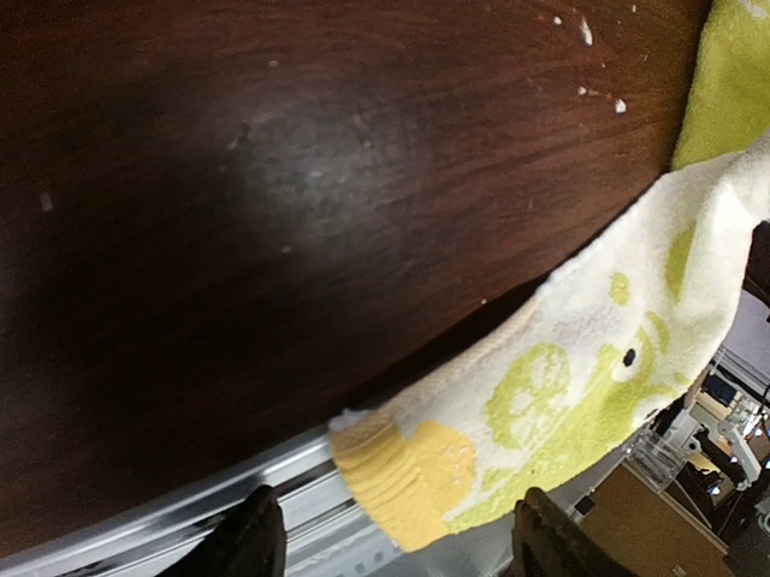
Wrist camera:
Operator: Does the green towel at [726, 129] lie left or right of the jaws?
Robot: Right
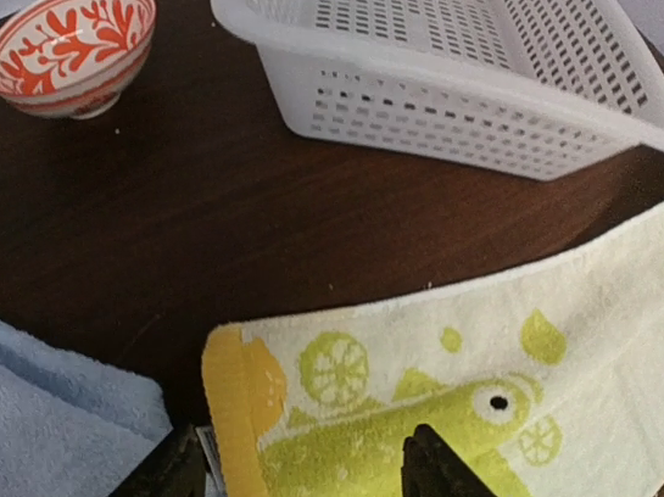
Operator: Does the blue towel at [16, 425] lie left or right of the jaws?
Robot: Left
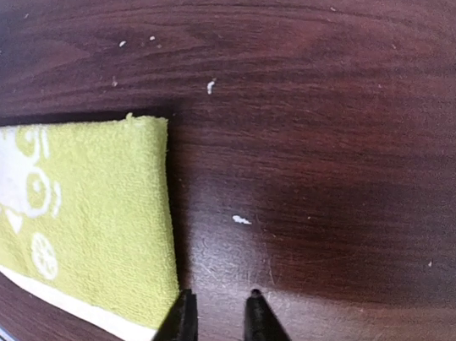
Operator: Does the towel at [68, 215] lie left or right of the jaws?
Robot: Left
